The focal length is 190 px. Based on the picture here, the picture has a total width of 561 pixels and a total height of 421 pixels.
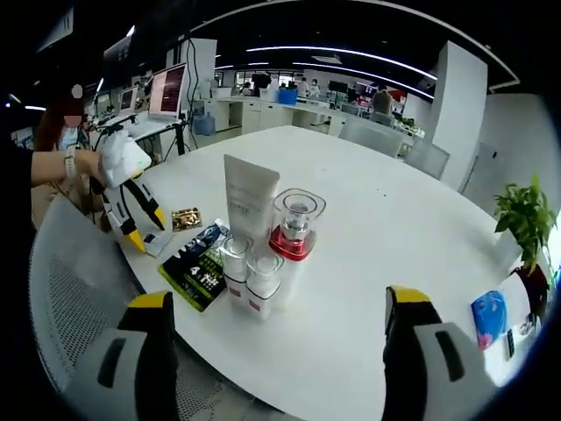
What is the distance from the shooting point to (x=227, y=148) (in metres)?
0.699

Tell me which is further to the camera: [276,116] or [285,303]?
[276,116]

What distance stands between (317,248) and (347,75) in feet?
19.370

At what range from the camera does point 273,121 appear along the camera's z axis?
8.705 ft

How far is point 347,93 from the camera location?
4.130 m

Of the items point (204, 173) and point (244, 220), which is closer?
point (244, 220)

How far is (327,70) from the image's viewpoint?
4305mm

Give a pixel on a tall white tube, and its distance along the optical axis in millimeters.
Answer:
[248,200], 160 millimeters

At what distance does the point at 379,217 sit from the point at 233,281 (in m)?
0.391

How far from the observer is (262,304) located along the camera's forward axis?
17.3cm

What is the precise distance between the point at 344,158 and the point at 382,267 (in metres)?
0.559

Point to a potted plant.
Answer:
[524, 232]

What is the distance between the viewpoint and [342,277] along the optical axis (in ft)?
0.907

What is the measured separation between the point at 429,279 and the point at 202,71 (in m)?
4.792

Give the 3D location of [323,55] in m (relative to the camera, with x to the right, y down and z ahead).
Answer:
(1.295, -4.548, 3.921)

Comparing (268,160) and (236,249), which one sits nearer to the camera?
(236,249)

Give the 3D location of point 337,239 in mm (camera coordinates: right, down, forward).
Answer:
(114, 57, 349)

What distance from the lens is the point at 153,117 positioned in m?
0.640

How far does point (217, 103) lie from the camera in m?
3.079
